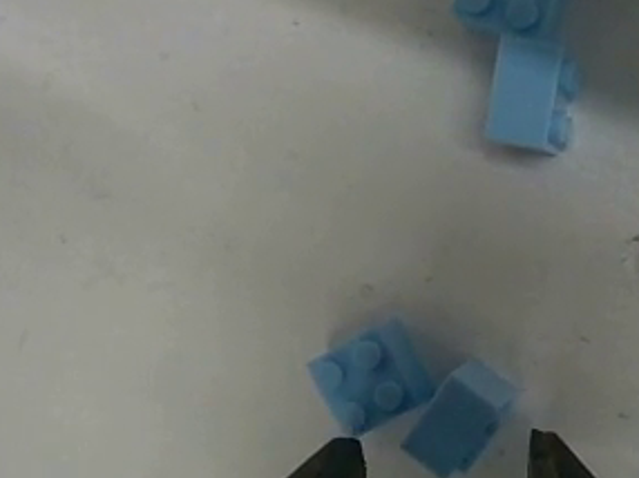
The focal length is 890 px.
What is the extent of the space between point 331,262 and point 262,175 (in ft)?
0.067

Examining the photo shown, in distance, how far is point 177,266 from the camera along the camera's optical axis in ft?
0.577

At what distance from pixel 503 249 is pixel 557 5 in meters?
0.040

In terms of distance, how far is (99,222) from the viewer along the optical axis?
18.2cm

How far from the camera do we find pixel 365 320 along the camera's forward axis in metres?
0.161

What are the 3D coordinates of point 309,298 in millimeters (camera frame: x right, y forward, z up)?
(-2, 165, -11)

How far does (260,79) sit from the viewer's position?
0.167 meters

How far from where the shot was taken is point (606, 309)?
0.470ft

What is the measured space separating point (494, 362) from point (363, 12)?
2.56 inches

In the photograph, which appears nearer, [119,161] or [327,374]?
[327,374]

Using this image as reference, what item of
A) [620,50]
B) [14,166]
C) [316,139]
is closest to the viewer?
[620,50]

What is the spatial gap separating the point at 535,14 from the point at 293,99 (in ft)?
0.156

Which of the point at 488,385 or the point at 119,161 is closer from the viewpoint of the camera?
the point at 488,385

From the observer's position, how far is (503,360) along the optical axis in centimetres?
15.1

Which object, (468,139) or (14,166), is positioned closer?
(468,139)

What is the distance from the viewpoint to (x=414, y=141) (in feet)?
0.512

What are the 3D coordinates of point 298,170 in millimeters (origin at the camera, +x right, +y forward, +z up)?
(-3, 165, 12)

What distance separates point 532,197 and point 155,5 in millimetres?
79

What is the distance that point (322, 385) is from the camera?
0.513 feet

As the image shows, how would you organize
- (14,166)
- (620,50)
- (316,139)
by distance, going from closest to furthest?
(620,50)
(316,139)
(14,166)

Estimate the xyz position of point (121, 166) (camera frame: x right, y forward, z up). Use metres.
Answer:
(-0.037, 0.180, 0.013)

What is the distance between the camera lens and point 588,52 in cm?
14.4

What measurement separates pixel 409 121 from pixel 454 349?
0.133 feet
